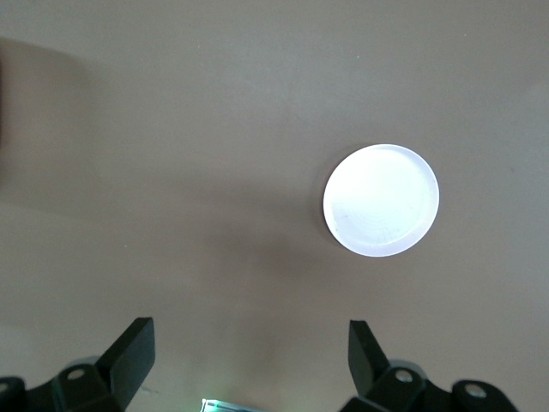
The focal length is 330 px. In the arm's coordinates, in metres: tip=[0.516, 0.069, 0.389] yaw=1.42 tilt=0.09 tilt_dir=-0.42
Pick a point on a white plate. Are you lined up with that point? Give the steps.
White plate: pixel (382, 190)
Where the gripper would land: (273, 194)
Gap right in the image ≈ 0.178 m
Gap up in the image ≈ 0.005 m
Image right, in the arm's axes = (cos(yaw), sin(yaw)) = (cos(1.42), sin(1.42)) = (0.150, 0.989)
Image up, in the arm's axes = (-sin(yaw), cos(yaw)) = (-0.989, 0.150)
Move = gap right * image right + gap up * image up = 0.178 * (0.150, 0.989) + 0.005 * (-0.989, 0.150) = (0.022, 0.177) m
New position = tip + move = (0.516, 0.069) + (0.022, 0.177) = (0.538, 0.246) m
Length of the move = sqrt(0.022^2 + 0.177^2) = 0.178 m
Lined up (within 0.02 m)? 0.178 >= 0.02, so no
